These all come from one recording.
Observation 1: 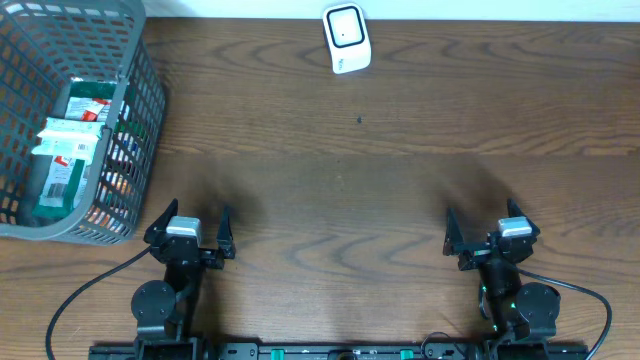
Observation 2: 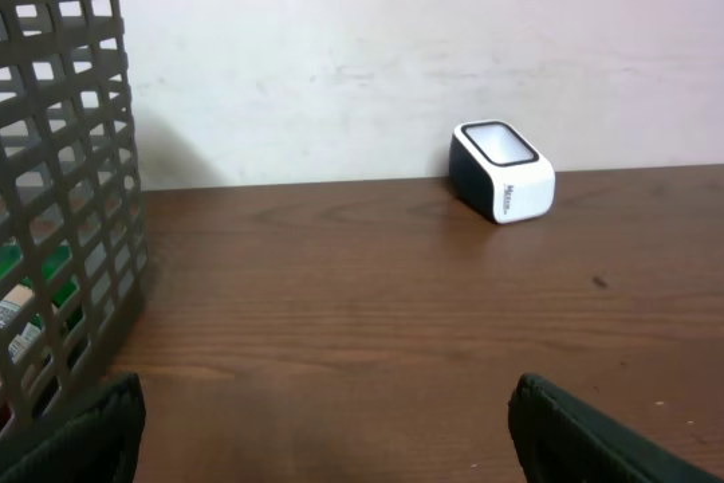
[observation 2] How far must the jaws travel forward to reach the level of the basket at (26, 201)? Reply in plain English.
About 5.4 in along the axis.
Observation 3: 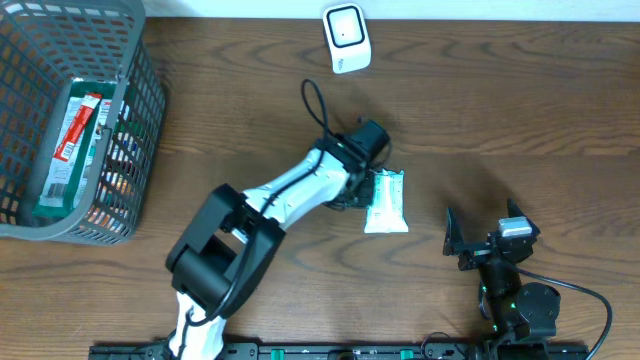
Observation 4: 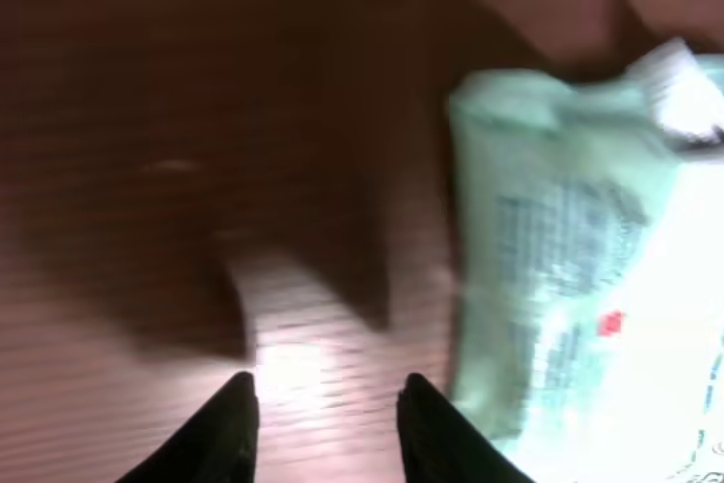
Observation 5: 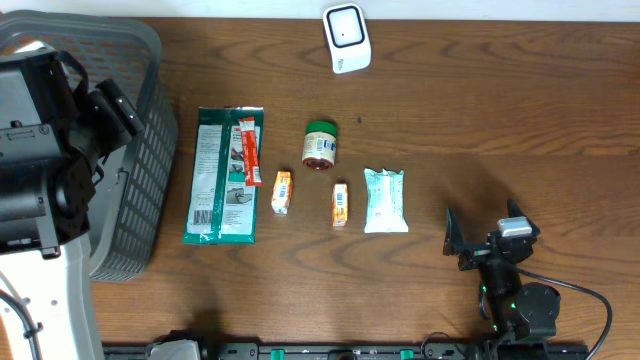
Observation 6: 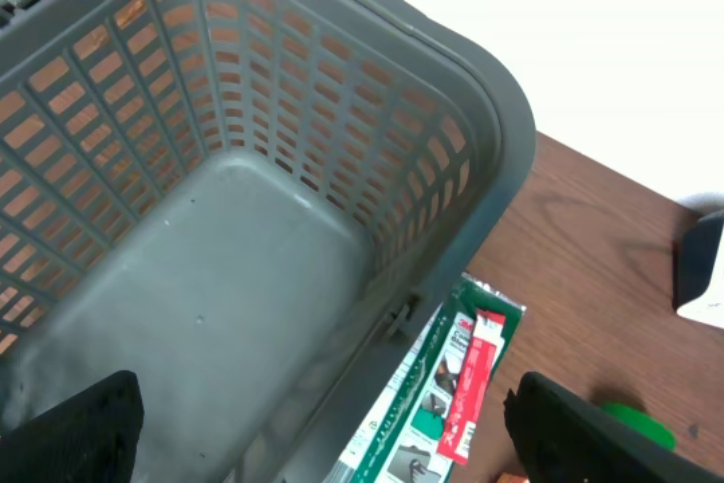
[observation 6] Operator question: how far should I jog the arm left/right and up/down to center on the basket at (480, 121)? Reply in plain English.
3.8 in to the right and 0.8 in up, then it's aligned.
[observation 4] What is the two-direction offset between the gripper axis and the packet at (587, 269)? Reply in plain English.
1.9 in to the right and 1.3 in up should do it.
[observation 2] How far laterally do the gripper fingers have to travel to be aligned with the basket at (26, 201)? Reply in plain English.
About 6.0 in to the left.
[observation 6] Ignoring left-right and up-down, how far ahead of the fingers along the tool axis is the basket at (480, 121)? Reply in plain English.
Around 7.8 in forward.
